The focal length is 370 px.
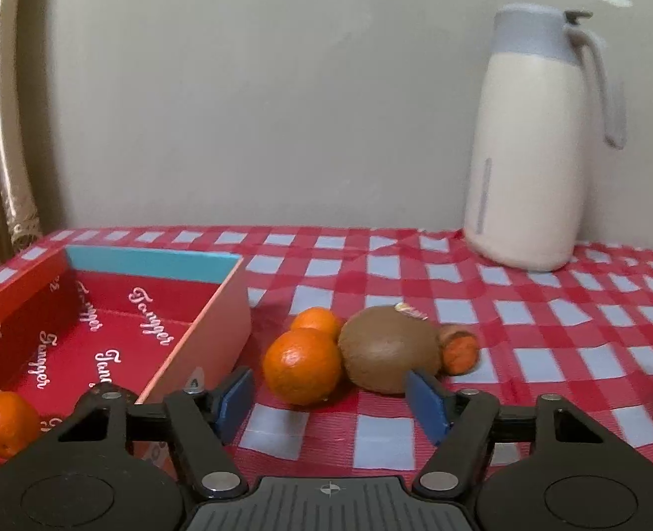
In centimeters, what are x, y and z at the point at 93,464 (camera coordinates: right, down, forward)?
(-4.7, 3.9, 5.6)

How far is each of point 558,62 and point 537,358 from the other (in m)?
0.255

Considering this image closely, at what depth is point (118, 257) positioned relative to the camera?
0.808 ft

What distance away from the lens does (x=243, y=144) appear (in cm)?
44.8

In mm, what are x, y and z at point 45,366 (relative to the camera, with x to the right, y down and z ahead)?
(-200, 68, 200)

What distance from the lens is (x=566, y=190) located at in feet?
0.967

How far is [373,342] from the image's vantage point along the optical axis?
0.190 m

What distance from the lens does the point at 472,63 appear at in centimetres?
37.0

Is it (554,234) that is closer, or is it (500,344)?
(500,344)

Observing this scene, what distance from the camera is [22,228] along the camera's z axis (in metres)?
0.444

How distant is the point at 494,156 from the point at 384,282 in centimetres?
16.0

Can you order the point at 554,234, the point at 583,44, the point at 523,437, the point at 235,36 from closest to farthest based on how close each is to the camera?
the point at 523,437 → the point at 583,44 → the point at 554,234 → the point at 235,36

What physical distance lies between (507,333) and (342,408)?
0.139 meters

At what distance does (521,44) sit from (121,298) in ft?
1.338

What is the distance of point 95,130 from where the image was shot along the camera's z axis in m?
0.455

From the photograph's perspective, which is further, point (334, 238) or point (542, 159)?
point (334, 238)

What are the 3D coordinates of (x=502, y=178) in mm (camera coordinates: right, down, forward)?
(164, -83, 315)

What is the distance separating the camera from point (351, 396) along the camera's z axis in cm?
19.8

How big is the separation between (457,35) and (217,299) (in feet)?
1.301

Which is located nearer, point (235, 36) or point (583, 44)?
point (583, 44)

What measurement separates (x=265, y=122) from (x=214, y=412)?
405 mm

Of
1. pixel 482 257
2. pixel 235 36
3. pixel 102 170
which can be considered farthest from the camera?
pixel 102 170

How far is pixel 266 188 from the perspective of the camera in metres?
0.469
